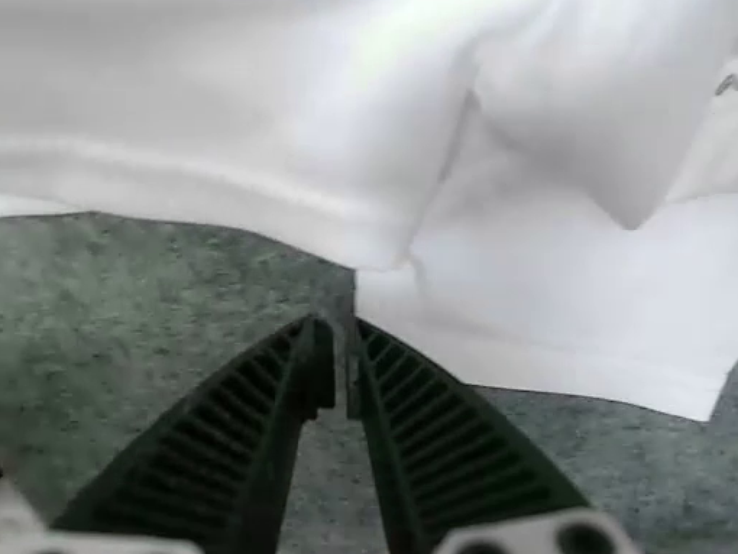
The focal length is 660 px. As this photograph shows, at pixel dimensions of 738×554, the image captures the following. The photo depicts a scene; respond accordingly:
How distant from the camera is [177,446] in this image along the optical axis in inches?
3.85

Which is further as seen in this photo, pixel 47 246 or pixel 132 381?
pixel 132 381

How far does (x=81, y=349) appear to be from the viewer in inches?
7.10

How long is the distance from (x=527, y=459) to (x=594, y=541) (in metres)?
0.017

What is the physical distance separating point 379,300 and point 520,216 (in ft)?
0.138

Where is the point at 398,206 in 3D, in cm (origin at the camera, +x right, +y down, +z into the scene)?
(0.7, -1.6, 15.2)

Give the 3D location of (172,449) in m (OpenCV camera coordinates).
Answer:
(-0.028, 0.025, 0.097)

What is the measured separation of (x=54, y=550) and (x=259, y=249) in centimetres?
9.2

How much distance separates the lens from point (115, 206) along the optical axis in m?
0.152

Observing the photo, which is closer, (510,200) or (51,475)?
(510,200)

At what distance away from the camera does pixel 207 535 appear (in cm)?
8.3

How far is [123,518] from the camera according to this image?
0.281 ft

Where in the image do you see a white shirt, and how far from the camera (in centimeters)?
(290, 65), 13.2 centimeters

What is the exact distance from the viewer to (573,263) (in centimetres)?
16.4

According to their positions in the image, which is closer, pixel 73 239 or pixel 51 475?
pixel 73 239

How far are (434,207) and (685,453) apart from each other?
12.5 centimetres

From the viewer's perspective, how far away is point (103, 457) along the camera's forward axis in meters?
0.210

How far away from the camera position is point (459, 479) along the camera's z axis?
0.093 meters
